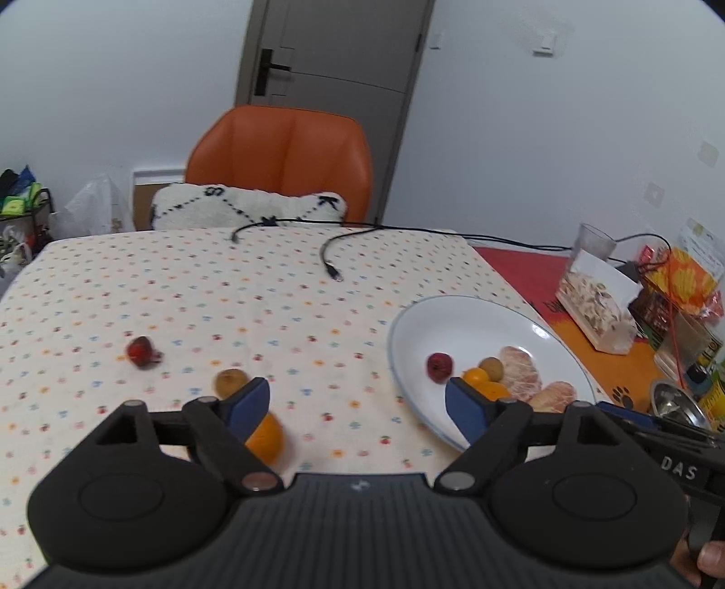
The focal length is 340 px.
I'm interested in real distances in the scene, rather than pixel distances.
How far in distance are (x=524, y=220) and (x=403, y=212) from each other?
0.811 meters

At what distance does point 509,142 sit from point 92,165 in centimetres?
186.3

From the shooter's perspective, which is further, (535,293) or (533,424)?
(535,293)

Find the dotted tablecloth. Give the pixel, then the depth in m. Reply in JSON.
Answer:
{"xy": [254, 308], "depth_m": 0.332}

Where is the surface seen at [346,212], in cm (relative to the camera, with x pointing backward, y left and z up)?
(-78.2, 3.2, 21.5)

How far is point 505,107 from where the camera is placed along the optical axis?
1009 mm

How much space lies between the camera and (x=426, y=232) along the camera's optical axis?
594 millimetres

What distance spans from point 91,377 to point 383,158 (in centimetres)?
179.1

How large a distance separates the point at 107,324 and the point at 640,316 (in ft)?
2.971

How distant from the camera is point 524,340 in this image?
336 mm

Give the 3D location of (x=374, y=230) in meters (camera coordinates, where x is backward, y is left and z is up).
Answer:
(-0.564, -0.024, 0.123)

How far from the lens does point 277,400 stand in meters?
0.248

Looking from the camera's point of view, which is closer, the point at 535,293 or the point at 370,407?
the point at 370,407

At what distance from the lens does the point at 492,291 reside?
468 millimetres

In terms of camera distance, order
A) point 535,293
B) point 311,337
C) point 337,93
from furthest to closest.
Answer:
point 337,93 > point 535,293 > point 311,337

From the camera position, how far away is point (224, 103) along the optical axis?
1294 millimetres

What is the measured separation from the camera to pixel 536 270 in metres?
0.588

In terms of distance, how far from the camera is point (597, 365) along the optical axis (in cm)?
37.4
